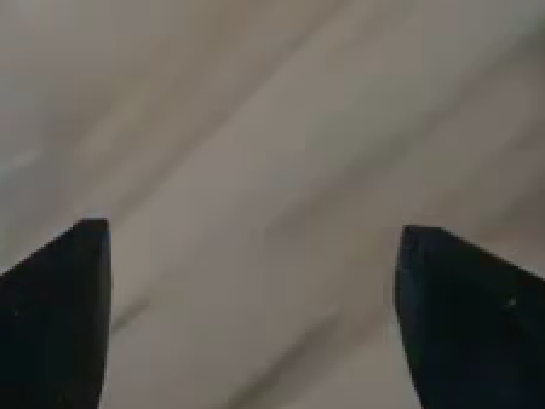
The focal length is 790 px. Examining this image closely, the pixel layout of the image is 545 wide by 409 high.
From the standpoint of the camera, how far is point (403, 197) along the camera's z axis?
8.22 inches

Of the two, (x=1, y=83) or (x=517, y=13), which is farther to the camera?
(x=1, y=83)

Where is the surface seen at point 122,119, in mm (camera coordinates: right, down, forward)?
(-45, -25, 230)

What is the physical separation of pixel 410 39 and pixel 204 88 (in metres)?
0.06

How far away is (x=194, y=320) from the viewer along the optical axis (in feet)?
0.74

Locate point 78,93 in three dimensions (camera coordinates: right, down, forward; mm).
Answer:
(-59, -34, 233)

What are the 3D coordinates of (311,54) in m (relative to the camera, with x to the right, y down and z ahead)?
(0.010, -0.041, 0.214)

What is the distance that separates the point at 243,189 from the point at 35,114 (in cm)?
7.2

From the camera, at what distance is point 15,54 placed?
0.783ft

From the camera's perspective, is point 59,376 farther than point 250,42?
No

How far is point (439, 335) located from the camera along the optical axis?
9.5 centimetres

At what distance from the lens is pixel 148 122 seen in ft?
0.75

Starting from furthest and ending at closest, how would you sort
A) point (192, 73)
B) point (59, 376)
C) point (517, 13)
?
1. point (192, 73)
2. point (517, 13)
3. point (59, 376)

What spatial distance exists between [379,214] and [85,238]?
125 mm

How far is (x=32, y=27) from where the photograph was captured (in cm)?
23.7

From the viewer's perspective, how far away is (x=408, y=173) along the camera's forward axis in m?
0.21

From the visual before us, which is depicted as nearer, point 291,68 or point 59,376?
point 59,376

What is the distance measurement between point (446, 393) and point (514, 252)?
11.6 centimetres

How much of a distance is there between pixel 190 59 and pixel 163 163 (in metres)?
0.03

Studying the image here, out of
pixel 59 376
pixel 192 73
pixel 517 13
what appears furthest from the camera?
pixel 192 73

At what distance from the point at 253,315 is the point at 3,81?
107 mm

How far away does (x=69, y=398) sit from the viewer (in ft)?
0.27

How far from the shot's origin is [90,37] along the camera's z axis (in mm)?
232
